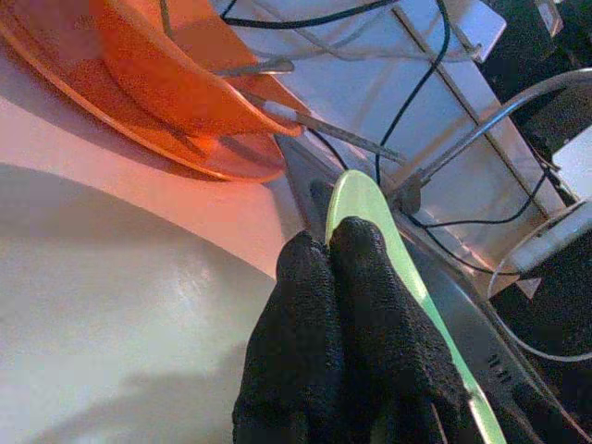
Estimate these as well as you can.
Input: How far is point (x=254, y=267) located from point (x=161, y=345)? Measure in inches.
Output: 3.4 inches
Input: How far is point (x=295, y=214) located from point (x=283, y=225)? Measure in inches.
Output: 1.5 inches
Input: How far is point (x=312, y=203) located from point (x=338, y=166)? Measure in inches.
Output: 7.9 inches
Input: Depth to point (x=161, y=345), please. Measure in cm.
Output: 14.2 centimetres
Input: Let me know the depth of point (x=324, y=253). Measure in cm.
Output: 8.4 centimetres
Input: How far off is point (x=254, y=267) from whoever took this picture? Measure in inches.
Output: 8.7 inches
